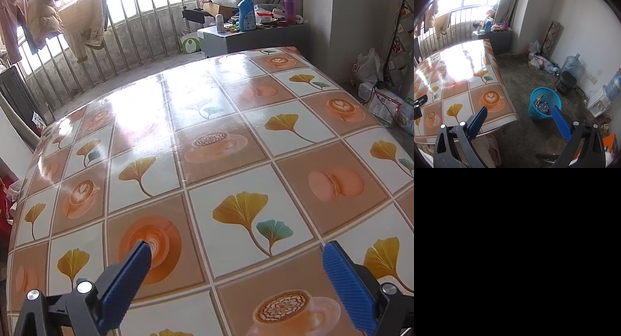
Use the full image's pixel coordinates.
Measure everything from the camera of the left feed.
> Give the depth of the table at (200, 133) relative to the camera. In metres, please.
The depth is 0.279 metres.
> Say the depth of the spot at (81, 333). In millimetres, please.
Around 41 millimetres.
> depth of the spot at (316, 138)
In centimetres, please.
Estimated at 23.3 centimetres.
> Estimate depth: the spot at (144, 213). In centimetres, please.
21.3 centimetres or so.
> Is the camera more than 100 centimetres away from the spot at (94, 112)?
No.
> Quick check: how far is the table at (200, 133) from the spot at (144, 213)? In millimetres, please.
Best guess: 127 millimetres.
